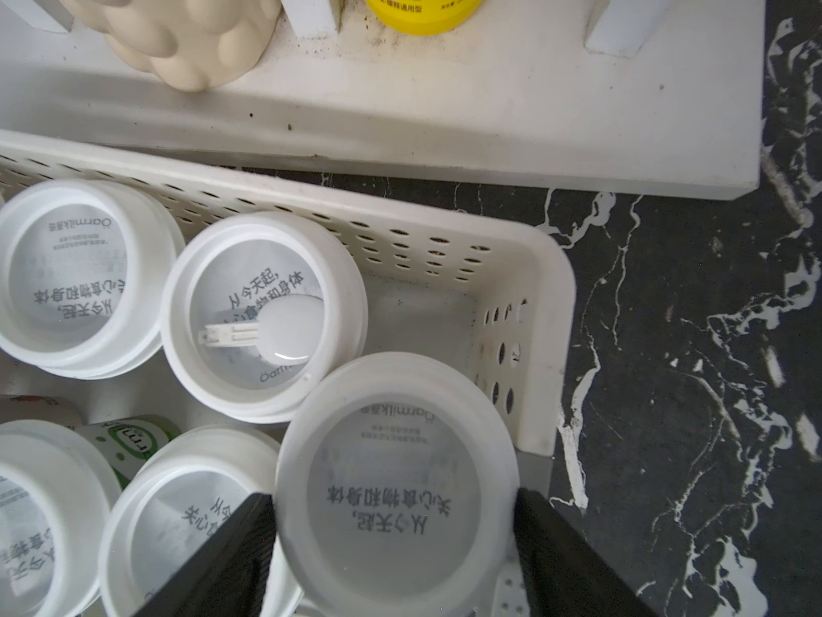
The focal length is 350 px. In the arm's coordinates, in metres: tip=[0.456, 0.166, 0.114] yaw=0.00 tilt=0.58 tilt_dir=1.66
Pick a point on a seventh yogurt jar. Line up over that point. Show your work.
Seventh yogurt jar: pixel (395, 492)
Going straight down, the gripper lands at: (397, 510)
Error right in the image ≈ 0.000 m
Error up in the image ≈ 0.009 m
Image right, in the arm's axes = (cos(yaw), sin(yaw)) = (cos(0.00), sin(0.00)) = (1.000, 0.000)
Image up, in the arm's axes = (-sin(yaw), cos(yaw)) = (0.000, 1.000)
Move = error right · image right + error up · image up = 0.000 · (1.000, 0.000) + 0.009 · (0.000, 1.000) = (0.000, 0.009) m
New position = tip + move = (0.456, 0.166) + (0.000, 0.009) = (0.456, 0.175) m
Length of the move = √(0.000² + 0.009²) = 0.009 m
Already lined up (within 0.02 m)? 0.009 < 0.02, so yes
